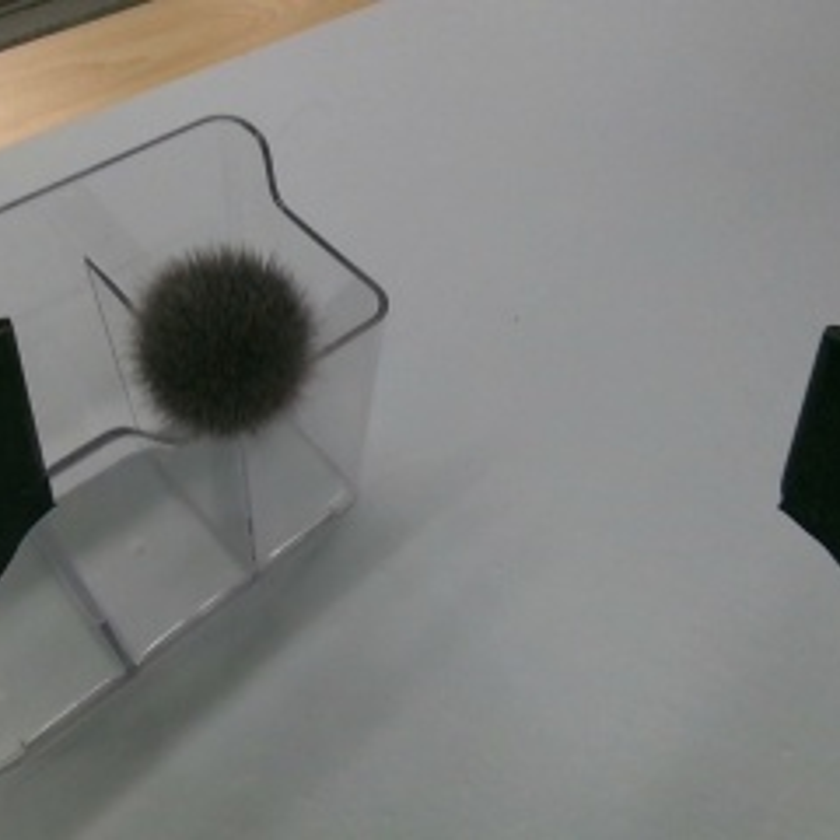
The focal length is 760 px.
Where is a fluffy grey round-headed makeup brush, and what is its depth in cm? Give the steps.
Pixel: (225, 337)
Endpoints: (215, 431), (232, 247)
Size in pixels = √((232 - 215)² + (431 - 247)²) = 185 px
True size ≈ 2.5 cm
Distance = focal length × true size / size in pixels = 760 × 2.5 / 185 = 10.3 cm
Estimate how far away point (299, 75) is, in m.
0.356
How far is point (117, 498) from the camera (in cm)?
22.7
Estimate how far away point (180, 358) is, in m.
0.102
